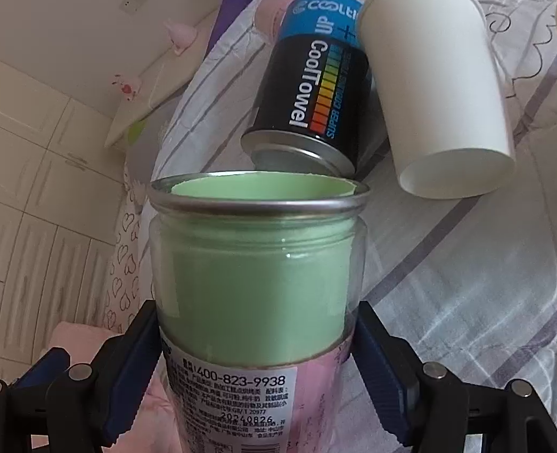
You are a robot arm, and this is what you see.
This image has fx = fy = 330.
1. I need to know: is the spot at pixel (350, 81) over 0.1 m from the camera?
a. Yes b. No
a. Yes
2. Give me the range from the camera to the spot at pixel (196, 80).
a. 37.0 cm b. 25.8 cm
a. 37.0 cm
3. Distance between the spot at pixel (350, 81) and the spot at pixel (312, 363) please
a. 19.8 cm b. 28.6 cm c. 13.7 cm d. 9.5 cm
c. 13.7 cm
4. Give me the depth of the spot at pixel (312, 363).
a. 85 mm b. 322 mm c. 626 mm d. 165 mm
a. 85 mm
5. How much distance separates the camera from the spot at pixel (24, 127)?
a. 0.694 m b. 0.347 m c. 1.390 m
c. 1.390 m
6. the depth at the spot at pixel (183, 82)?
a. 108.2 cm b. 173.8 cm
a. 108.2 cm
